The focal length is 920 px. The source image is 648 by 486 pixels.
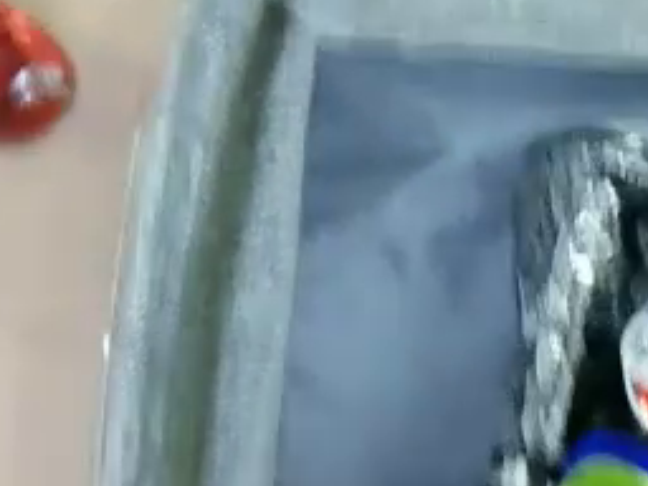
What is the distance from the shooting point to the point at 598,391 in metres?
0.241

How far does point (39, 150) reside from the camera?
348 mm

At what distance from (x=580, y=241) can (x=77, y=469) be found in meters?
0.188

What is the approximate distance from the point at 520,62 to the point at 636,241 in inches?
3.83

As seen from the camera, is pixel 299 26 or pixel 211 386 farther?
pixel 299 26

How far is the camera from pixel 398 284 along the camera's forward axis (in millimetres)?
302

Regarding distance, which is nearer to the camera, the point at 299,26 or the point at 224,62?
the point at 224,62

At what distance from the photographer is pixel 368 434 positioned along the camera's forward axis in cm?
28.8

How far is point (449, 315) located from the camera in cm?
29.7

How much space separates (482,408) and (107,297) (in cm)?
13.9

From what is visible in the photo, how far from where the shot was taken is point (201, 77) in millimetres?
264

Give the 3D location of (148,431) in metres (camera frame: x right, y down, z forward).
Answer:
(-0.046, 0.048, 0.233)

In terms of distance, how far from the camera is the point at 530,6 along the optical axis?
318 mm

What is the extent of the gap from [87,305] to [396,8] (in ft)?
0.504

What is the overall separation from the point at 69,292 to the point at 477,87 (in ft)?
0.538

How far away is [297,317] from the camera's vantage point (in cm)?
30.1

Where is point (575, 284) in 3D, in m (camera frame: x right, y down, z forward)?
(0.069, 0.011, 0.246)

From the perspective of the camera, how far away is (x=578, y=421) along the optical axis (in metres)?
0.237

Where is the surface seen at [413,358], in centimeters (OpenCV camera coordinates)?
(2.9, 3.7, 29.4)

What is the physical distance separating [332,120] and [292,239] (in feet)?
0.149

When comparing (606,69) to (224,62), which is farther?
(606,69)
